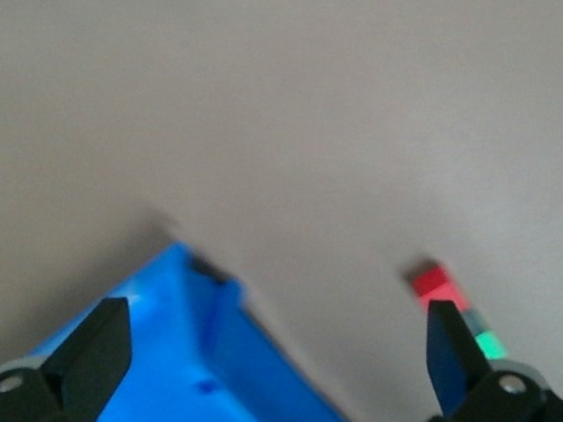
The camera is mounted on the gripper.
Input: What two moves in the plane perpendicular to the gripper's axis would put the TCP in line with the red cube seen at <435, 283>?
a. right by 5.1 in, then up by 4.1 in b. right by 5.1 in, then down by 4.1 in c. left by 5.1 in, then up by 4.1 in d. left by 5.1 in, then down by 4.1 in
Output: b.
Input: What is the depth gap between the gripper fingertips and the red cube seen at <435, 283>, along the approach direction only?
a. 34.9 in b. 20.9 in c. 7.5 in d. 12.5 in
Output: d.
